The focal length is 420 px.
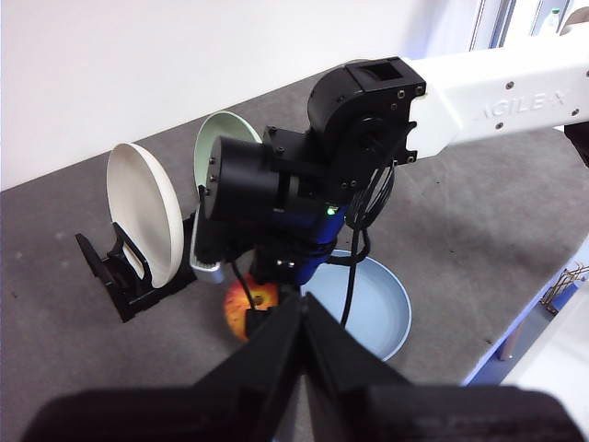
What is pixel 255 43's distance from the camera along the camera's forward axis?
96.8cm

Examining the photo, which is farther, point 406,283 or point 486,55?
point 406,283

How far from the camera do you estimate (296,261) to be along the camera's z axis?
372 millimetres

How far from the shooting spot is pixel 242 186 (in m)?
0.310

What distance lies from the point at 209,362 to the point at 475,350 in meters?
0.333

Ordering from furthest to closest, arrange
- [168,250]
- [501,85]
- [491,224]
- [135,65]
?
1. [135,65]
2. [491,224]
3. [168,250]
4. [501,85]

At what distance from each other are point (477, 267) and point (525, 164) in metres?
0.318

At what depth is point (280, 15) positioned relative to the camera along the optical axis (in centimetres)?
96.9

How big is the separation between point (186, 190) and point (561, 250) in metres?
0.635

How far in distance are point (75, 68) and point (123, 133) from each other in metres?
0.160

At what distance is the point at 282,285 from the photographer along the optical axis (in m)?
0.401

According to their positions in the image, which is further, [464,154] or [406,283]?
[464,154]

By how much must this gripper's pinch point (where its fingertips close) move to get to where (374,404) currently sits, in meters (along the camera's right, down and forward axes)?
(0.008, -0.006, -0.069)

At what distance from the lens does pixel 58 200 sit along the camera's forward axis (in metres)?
0.747

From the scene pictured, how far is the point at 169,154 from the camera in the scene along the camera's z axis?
85.6 cm

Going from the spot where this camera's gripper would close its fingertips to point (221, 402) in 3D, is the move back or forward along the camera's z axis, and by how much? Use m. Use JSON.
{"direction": "back", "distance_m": 0.068}

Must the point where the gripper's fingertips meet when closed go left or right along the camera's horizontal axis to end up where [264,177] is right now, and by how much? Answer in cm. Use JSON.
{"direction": "left", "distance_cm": 2.9}

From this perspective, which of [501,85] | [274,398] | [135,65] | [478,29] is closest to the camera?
[274,398]

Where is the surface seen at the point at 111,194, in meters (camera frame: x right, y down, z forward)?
(-0.275, -0.039, 0.609)

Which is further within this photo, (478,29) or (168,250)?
(478,29)

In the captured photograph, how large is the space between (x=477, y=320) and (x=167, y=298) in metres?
0.425

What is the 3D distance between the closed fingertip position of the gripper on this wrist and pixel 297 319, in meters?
0.015

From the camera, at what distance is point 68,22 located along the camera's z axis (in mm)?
699

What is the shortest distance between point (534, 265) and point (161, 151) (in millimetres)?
712

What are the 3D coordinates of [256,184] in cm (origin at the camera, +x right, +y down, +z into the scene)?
(-3.4, -2.8, 31.2)

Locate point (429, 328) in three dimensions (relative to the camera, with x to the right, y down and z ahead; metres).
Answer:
(0.168, 0.141, 0.552)

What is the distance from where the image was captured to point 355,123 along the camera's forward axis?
0.287 metres
